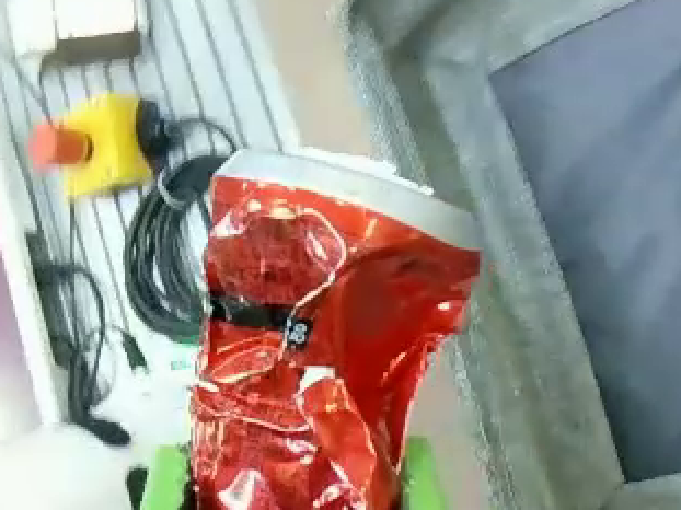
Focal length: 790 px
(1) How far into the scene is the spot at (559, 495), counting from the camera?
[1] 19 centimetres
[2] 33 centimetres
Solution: 2
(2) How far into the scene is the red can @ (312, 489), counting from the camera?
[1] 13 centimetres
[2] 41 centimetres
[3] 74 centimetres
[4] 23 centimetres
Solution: 1
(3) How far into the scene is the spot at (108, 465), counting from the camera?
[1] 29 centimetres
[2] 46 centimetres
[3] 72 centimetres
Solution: 2
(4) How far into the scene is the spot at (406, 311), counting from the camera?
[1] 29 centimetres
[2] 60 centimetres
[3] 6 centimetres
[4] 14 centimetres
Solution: 4
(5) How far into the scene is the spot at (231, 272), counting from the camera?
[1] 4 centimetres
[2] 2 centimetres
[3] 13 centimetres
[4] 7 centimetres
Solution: 3
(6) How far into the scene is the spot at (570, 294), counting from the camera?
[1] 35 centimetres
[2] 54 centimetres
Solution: 1
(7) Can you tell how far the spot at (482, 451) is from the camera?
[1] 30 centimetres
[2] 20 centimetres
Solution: 1
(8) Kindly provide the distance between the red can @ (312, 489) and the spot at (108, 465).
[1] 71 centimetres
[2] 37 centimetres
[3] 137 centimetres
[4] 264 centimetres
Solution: 2
